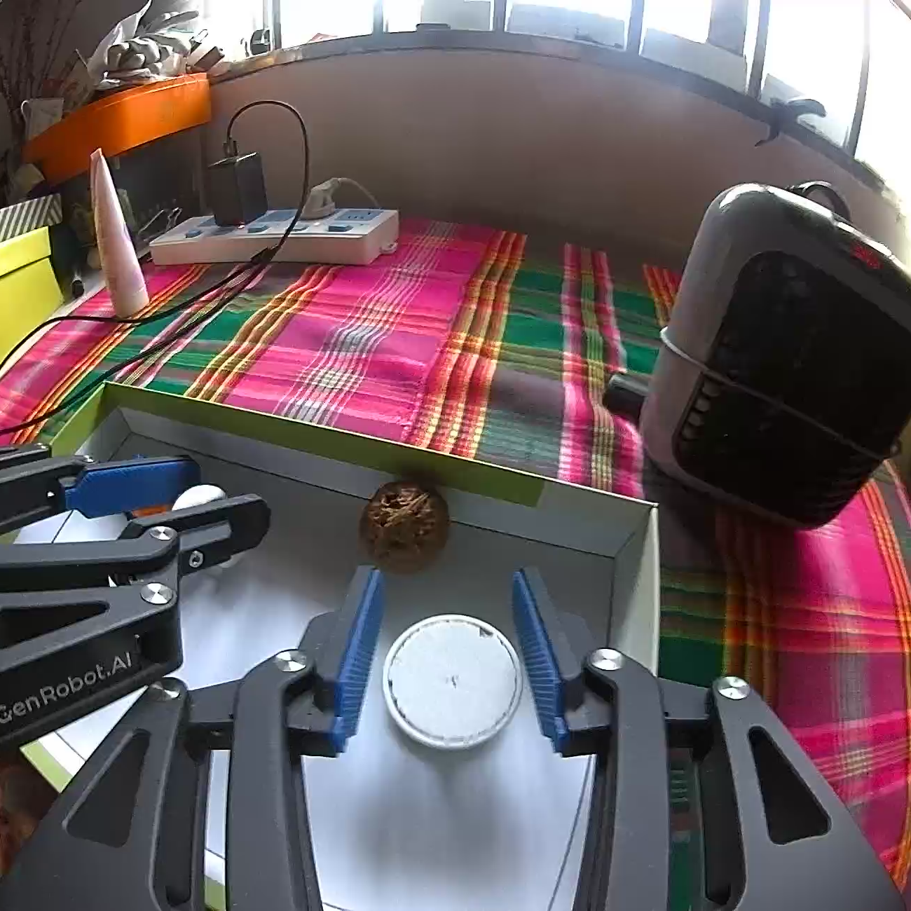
Which way, right or left in the camera's view, would the brown walnut move if kicked on the side turned away from the pink tube?

left

Would pushing the brown walnut toward the pink tube send it rightward in this image?

no

If a depth image from this camera shows near things brighter, would the pink tube appear darker than the brown walnut?

yes

Suppose the pink tube and the brown walnut traded spots. Would the pink tube then be nearer the camera than the brown walnut?

yes

If the items were listed from top to bottom as they appear in the image, would the brown walnut come before the pink tube?

no

